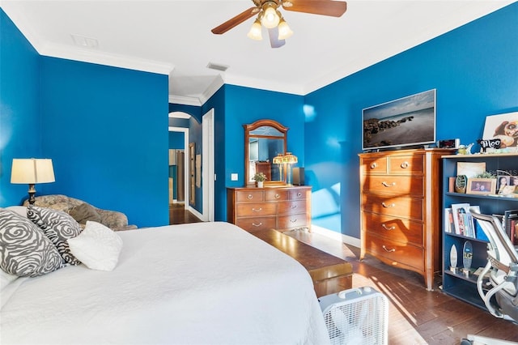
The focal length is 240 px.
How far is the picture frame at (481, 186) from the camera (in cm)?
206.2
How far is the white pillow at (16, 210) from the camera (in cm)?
156.5
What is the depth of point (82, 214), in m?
2.262
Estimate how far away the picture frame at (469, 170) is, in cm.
222.1
